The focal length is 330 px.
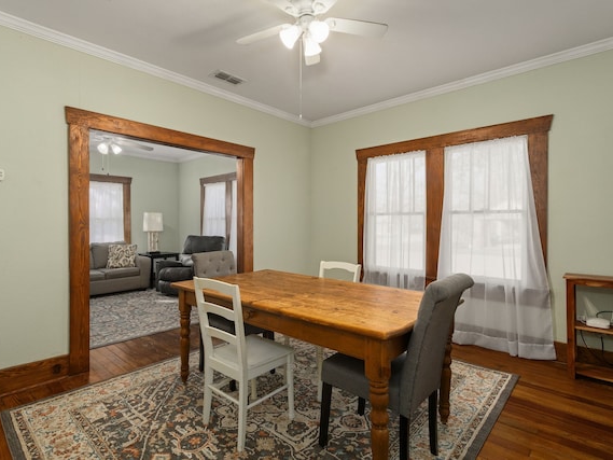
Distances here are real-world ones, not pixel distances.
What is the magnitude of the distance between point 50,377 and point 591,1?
187 inches

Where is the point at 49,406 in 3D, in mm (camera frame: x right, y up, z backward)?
(-1735, -1189, -2173)

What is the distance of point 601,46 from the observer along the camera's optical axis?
2.84 meters

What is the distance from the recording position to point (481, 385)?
2.62 metres

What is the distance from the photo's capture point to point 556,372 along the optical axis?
2868 millimetres

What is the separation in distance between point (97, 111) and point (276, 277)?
82.4 inches

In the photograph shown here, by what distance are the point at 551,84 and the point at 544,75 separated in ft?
0.34

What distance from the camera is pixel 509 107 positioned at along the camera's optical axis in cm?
331

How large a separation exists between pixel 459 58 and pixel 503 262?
196 cm

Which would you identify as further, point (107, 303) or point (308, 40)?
point (107, 303)

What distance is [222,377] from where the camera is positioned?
2675 mm

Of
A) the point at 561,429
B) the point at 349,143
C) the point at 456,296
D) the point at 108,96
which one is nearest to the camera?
the point at 456,296

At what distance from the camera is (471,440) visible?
1.95 m

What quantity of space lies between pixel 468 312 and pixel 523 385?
96cm

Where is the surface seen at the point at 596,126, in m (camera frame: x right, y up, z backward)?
(2.44, 0.87, -2.90)

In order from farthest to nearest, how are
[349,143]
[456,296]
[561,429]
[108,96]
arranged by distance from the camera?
1. [349,143]
2. [108,96]
3. [561,429]
4. [456,296]

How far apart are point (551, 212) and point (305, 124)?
317 centimetres

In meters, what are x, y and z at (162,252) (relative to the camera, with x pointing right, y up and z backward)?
(-3.09, -0.48, -6.99)

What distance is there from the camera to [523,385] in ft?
8.66

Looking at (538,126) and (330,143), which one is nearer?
(538,126)

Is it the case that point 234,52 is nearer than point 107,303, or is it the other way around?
point 234,52

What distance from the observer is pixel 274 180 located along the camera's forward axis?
14.5 feet

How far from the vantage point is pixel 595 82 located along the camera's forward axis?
290 cm
